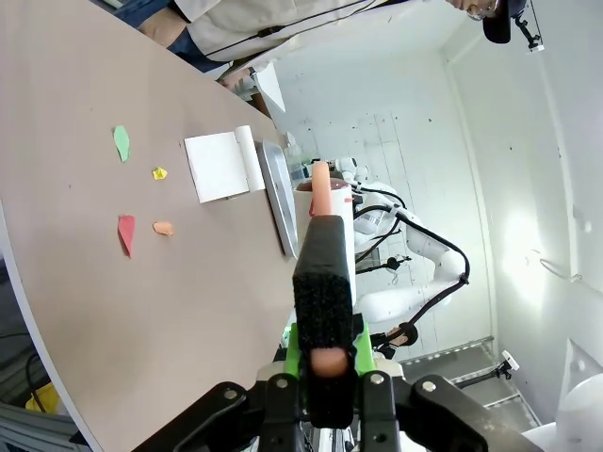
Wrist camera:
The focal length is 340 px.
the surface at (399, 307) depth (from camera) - 113.7 cm
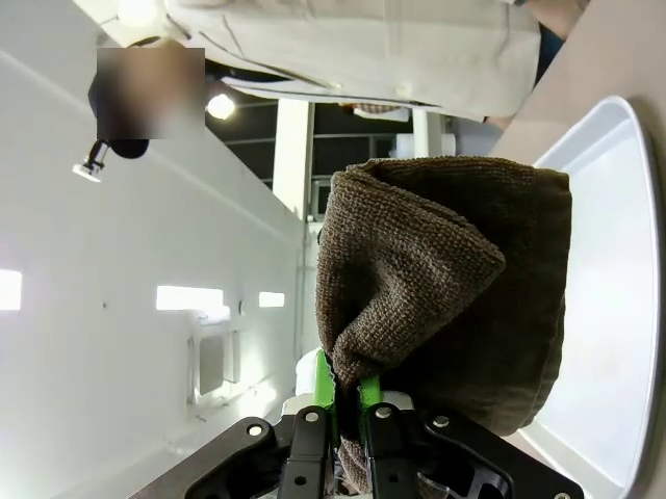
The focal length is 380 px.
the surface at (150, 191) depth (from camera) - 243.5 cm
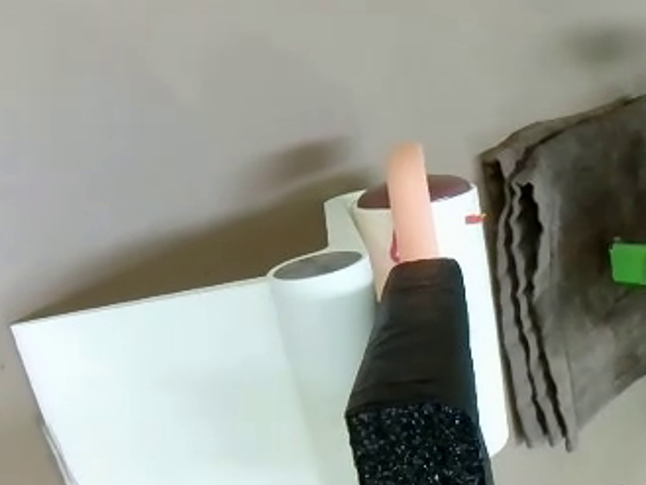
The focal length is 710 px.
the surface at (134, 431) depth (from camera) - 20.1 cm
